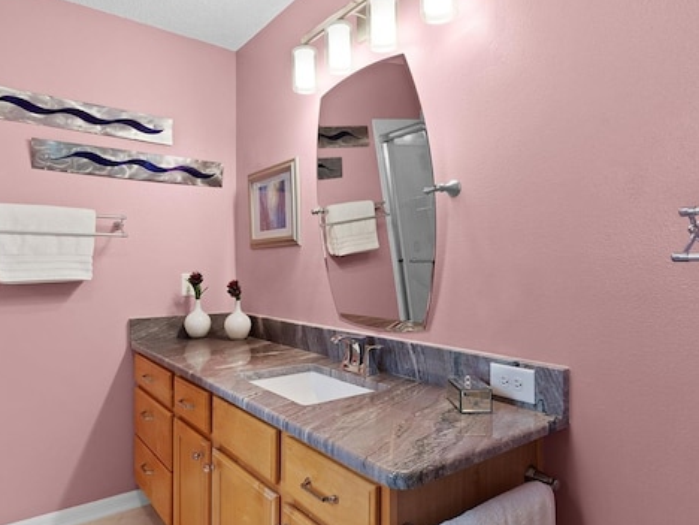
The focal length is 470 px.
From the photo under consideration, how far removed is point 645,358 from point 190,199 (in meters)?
2.19

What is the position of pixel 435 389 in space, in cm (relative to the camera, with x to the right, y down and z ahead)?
(27, 40, 146)

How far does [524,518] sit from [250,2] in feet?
7.61

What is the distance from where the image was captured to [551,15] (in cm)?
123

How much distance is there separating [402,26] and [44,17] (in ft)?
5.54

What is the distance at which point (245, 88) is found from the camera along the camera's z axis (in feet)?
8.58

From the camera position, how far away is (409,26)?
163cm

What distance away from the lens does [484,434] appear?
3.47 ft

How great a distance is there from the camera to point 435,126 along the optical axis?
5.03 feet

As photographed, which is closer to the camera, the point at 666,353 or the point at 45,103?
the point at 666,353

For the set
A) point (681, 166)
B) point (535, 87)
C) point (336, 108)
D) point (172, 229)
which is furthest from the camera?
point (172, 229)

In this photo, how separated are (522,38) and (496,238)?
1.77ft

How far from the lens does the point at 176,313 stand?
249 centimetres

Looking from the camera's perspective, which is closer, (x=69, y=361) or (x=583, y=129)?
(x=583, y=129)

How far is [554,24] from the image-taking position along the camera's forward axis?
4.02 feet

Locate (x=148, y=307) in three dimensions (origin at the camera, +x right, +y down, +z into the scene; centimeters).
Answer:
(-103, 23, 239)

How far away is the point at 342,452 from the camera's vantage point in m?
0.97

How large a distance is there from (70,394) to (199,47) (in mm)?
1905

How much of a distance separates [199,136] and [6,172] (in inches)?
35.9

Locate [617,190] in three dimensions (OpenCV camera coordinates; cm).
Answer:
(62, -16, 111)

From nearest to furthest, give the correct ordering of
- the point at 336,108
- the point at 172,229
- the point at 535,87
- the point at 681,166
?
1. the point at 681,166
2. the point at 535,87
3. the point at 336,108
4. the point at 172,229

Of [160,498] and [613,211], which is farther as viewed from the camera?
[160,498]

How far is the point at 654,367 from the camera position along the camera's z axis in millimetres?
1031
